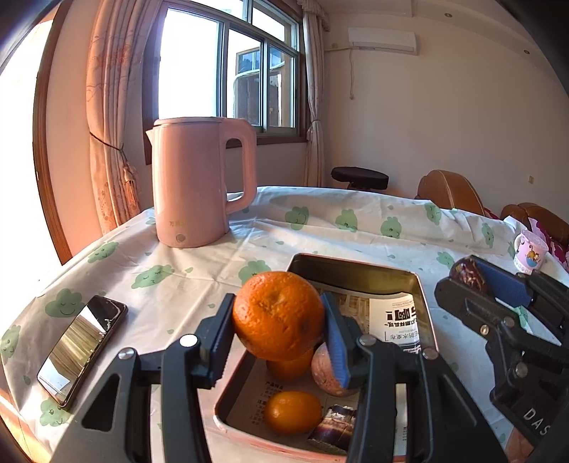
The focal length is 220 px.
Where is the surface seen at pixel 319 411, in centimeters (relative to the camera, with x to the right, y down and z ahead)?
(2.7, 11.0, 11.1)

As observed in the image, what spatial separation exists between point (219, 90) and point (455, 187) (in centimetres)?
167.9

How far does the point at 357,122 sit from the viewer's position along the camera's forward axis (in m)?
2.097

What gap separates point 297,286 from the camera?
9.8 cm

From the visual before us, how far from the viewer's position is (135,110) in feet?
2.199

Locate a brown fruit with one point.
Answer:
(329, 374)

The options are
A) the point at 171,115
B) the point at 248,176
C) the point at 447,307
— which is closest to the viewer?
the point at 447,307

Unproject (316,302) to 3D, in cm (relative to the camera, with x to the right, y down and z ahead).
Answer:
(1.8, 2.7, 9.7)

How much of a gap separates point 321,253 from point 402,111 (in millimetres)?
2432

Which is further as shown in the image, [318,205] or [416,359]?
[318,205]

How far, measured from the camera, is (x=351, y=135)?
2196 mm

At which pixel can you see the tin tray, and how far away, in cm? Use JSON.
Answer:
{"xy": [359, 272], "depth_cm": 23.8}

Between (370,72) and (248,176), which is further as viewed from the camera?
(370,72)

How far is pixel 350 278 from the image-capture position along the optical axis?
24.6 cm

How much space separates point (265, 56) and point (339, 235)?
6.096 ft

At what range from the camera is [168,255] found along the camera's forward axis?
1.050 ft

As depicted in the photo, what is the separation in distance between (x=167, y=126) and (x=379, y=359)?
0.353 metres

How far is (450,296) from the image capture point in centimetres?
8.4

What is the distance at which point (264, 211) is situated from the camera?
423 mm
